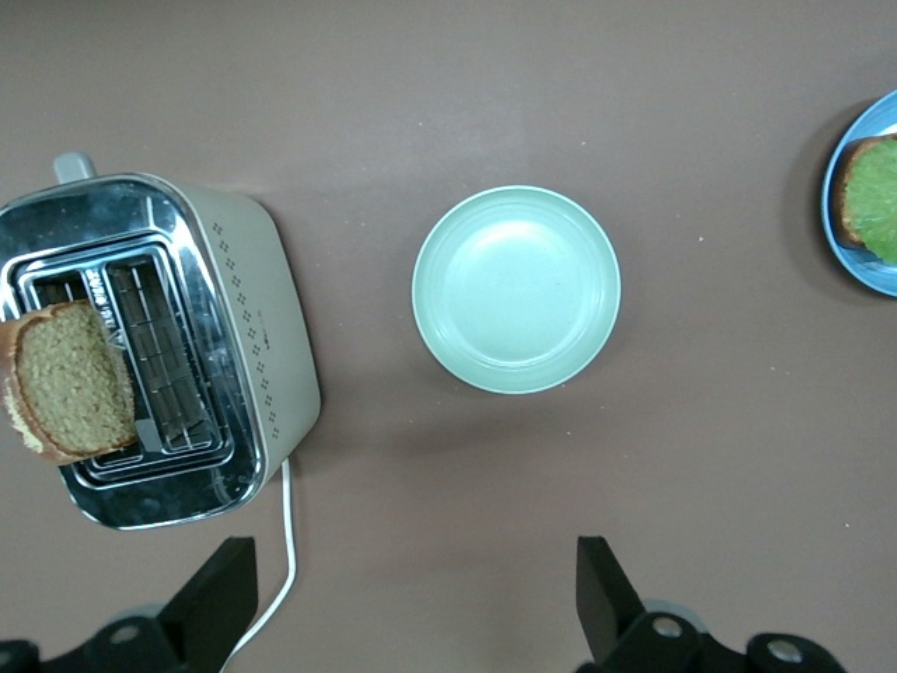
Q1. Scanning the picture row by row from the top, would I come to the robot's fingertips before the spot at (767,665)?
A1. yes

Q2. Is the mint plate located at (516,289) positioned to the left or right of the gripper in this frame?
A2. right

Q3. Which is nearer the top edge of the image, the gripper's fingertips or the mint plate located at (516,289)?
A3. the mint plate located at (516,289)

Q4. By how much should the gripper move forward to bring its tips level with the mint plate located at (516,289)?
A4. ~38.0 cm

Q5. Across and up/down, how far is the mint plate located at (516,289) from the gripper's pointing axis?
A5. 7.2 cm right / 8.1 cm up

